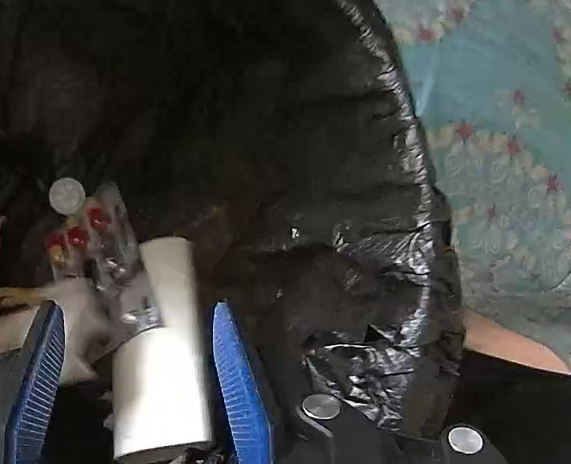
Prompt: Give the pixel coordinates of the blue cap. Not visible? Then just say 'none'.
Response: none

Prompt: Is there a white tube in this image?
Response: Yes.

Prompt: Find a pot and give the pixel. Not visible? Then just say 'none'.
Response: none

